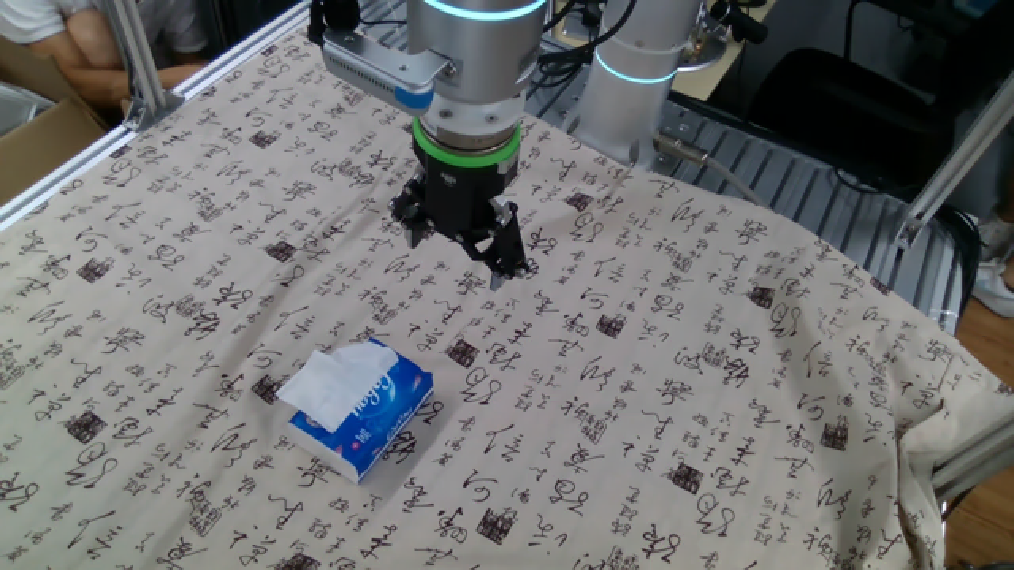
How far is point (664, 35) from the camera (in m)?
0.960
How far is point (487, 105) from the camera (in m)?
0.524
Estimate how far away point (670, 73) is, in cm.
102.7
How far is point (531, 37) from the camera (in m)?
0.498
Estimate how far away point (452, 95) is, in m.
0.518
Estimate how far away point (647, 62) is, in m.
0.992
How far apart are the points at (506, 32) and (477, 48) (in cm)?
2.2
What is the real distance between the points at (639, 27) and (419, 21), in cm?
54.8
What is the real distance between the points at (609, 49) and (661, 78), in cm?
8.5
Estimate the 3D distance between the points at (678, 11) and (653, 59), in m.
0.073
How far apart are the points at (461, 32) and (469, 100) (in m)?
0.055
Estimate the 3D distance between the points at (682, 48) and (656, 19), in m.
0.076
